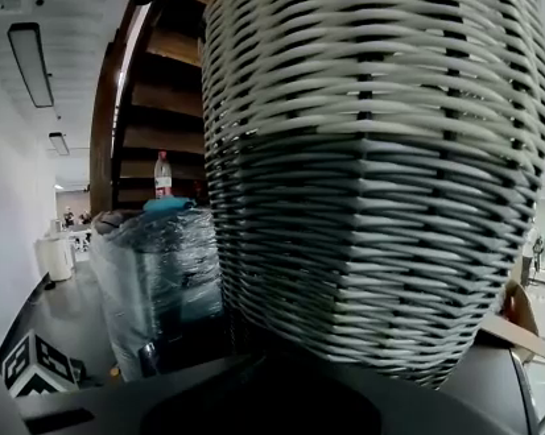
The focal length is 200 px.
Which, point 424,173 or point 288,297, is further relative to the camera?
point 288,297

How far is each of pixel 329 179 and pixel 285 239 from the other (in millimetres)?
46

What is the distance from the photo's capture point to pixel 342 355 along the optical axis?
0.110 m

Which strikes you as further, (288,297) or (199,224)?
(199,224)

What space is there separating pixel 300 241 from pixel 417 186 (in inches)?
2.74

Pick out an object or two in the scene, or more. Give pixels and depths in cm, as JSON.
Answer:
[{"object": "wicker basket", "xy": [371, 149], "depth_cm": 8.7}]

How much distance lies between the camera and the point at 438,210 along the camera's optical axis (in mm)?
81

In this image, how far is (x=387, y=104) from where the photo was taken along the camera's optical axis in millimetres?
79

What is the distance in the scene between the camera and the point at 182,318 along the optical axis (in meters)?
0.600

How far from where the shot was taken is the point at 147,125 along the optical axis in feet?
3.545

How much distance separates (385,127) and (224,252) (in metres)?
0.161

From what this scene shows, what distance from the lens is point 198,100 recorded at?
1.109m

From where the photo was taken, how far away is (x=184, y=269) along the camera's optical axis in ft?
2.025

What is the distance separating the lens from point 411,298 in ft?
0.302

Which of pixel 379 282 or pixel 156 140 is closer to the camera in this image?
pixel 379 282

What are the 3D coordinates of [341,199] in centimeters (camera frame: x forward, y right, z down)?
(10.0, 3.5, -1.0)

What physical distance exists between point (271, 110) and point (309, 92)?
2.4 centimetres

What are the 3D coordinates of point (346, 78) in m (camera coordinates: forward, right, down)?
(0.084, 0.034, -0.066)
